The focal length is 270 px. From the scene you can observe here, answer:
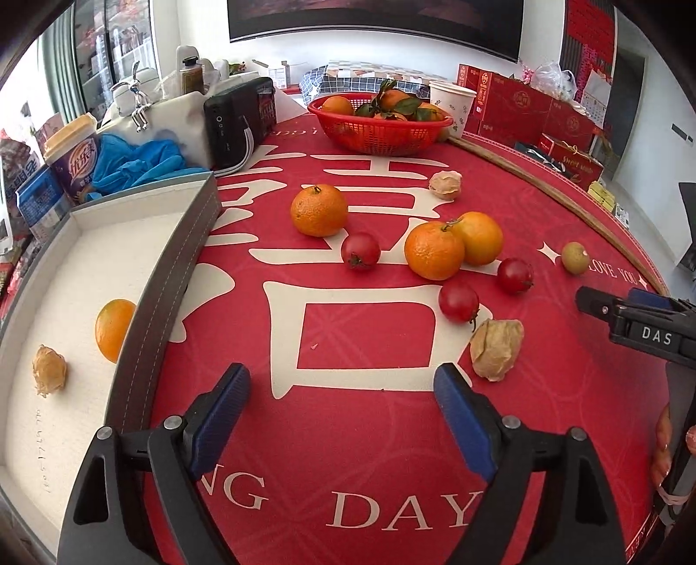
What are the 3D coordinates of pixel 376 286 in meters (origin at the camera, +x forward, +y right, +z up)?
(0.152, 0.020, 0.006)

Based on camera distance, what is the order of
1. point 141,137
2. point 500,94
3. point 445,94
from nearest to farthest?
point 141,137
point 445,94
point 500,94

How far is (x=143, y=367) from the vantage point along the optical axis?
0.10 meters

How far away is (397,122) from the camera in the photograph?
204 mm

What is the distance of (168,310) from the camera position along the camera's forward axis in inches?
4.90

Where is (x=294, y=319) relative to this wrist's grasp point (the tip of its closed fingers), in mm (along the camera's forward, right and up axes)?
(8, -24, 23)

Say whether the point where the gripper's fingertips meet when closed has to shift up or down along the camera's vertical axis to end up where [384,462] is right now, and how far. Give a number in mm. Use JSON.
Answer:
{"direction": "down", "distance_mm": 34}

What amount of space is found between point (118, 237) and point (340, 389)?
9.39 inches

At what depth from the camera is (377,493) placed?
0.285 feet

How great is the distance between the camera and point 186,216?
139mm

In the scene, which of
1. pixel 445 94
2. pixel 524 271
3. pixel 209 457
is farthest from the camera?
pixel 445 94

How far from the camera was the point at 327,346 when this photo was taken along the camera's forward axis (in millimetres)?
129

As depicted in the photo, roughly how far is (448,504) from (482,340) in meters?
0.08

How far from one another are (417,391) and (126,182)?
314 mm

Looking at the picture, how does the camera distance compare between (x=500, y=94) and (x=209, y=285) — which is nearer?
(x=209, y=285)

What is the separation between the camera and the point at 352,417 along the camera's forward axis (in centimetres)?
10.8

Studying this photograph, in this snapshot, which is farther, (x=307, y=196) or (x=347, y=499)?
(x=307, y=196)

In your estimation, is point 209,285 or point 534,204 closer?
point 209,285

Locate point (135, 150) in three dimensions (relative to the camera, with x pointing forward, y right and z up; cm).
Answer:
(20.1, -23.5, 16.7)

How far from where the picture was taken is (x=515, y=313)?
0.459 ft

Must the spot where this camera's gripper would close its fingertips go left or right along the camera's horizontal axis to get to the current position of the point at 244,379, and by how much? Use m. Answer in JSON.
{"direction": "left", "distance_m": 0.042}

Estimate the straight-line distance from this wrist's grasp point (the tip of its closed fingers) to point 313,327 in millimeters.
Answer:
24

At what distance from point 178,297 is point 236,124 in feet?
0.61

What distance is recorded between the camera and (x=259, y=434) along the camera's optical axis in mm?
102

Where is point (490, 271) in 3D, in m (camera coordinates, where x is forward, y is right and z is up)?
(0.160, 0.101, 0.017)

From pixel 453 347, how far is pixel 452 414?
4.6 cm

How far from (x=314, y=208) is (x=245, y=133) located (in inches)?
5.58
